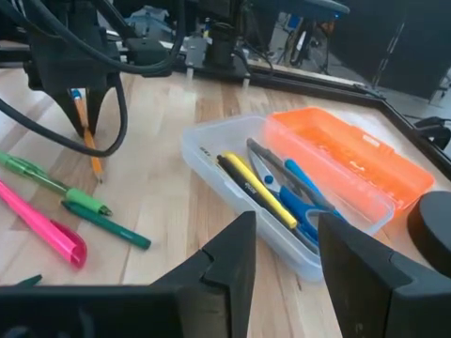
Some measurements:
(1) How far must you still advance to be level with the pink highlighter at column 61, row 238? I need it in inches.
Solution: Approximately 3.8in
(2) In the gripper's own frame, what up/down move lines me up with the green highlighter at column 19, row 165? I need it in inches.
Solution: Down by 1.4in
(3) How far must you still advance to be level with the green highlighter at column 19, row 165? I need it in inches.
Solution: Approximately 6.4in
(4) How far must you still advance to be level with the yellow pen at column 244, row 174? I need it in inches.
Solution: Approximately 8.5in
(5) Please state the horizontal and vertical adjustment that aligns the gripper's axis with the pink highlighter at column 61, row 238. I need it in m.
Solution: Left by 0.157m, down by 0.069m
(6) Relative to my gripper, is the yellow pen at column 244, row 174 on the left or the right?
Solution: Left
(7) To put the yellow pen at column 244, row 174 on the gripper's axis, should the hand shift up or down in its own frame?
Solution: Down
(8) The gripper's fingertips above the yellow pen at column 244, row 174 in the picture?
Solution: No
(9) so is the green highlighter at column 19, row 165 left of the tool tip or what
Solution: Yes
